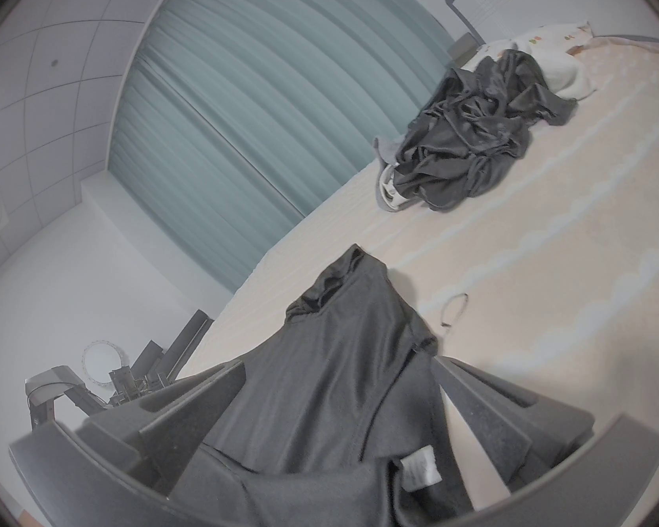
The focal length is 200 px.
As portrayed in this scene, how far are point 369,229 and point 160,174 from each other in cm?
242.4

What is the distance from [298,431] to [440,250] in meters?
0.223

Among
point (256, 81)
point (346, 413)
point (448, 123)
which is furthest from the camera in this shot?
point (256, 81)

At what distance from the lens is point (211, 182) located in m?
1.691

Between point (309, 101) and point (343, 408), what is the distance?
164.2 centimetres

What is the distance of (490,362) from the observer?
96 mm

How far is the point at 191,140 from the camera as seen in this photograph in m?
1.444

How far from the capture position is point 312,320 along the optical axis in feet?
0.896

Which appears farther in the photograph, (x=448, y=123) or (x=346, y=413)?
(x=448, y=123)

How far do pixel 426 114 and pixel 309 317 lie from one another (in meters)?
0.372

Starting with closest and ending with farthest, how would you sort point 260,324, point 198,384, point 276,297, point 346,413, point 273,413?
1. point 198,384
2. point 346,413
3. point 273,413
4. point 260,324
5. point 276,297

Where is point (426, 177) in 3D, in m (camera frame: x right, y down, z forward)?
(0.123, -0.110, 0.234)

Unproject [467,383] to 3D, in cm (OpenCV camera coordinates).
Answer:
(5.1, 4.5, 6.0)

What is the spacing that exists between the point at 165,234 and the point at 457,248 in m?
2.942

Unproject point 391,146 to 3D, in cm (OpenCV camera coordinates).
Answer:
(10.7, -20.4, 31.7)

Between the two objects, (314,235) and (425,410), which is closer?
(425,410)

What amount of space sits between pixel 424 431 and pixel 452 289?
11.0 centimetres

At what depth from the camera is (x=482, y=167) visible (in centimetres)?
19.8

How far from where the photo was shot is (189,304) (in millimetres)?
2164

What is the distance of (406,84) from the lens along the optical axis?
40.10 inches

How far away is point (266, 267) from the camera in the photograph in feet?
3.520

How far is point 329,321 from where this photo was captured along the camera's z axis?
0.243 meters

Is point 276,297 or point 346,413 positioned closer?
point 346,413
